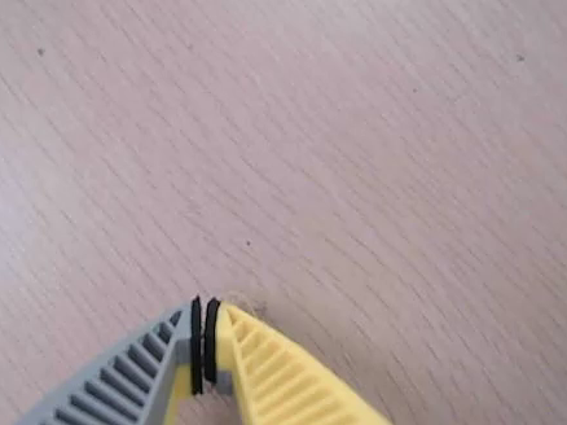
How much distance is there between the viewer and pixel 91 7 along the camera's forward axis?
0.14 metres

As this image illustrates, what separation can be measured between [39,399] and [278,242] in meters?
0.07

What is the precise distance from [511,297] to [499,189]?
0.083 feet

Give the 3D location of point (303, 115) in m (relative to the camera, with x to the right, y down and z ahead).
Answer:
(0.005, -0.023, 0.143)

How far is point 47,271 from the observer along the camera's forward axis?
13.5cm

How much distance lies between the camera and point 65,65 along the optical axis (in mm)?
139

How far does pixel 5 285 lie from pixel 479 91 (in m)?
0.12

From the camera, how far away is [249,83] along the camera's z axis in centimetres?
14.2

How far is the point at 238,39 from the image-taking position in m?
0.14

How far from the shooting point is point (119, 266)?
13.6 centimetres

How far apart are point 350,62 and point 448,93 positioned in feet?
0.08

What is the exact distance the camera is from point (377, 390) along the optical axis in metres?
0.14

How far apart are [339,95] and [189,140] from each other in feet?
0.12

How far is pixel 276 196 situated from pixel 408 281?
0.04 metres

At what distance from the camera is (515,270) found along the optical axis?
0.469 ft

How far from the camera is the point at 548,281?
143 millimetres

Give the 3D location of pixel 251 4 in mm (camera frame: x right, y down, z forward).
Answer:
(-8, -50, 144)

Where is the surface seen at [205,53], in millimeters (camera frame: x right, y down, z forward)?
(-19, -38, 142)
